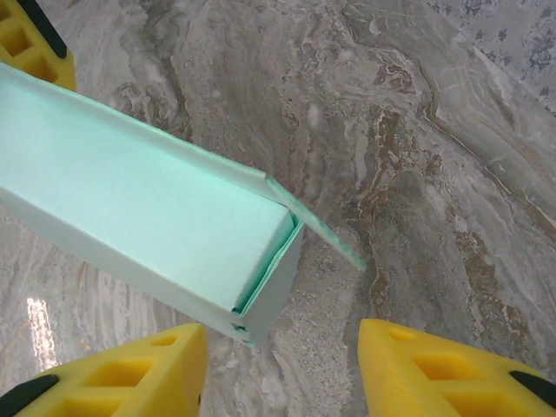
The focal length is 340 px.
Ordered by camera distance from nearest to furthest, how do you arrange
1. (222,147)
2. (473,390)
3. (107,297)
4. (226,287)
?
1. (473,390)
2. (226,287)
3. (107,297)
4. (222,147)

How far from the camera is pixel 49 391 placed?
60 millimetres

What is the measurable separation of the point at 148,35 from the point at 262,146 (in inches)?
9.06

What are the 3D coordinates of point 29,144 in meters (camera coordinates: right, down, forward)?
(-0.088, -0.023, 0.118)

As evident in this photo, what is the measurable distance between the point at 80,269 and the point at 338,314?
0.223 m

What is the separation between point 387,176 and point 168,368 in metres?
0.313

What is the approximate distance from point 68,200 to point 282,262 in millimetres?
75

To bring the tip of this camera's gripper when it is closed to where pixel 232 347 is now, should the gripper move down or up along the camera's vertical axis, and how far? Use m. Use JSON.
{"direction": "down", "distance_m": 0.073}

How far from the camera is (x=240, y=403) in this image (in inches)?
9.79

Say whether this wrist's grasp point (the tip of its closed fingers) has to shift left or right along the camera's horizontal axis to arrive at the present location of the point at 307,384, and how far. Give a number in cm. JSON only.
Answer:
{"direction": "right", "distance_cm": 2.1}

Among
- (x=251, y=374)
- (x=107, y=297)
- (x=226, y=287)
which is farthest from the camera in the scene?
(x=107, y=297)

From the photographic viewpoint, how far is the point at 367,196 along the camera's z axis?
333 mm

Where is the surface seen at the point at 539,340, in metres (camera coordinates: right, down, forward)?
(0.214, 0.108, 0.275)

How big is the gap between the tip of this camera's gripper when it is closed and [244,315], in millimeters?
18

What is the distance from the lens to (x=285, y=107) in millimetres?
383

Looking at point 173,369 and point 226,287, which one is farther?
point 226,287

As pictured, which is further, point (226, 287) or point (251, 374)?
point (251, 374)

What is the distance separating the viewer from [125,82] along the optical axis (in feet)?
1.288

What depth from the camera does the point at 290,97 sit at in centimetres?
38.9

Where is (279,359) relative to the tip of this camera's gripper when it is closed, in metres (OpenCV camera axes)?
(-0.001, 0.082, 0.170)

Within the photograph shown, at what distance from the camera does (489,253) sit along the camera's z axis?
12.17 inches

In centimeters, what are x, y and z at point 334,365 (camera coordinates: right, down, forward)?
(4.3, 12.2, 26.2)

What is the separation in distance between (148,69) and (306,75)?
189mm

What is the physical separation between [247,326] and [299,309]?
174mm

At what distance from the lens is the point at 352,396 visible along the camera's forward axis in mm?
253

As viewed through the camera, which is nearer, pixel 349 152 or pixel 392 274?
pixel 392 274

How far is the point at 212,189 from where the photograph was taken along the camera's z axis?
112 mm
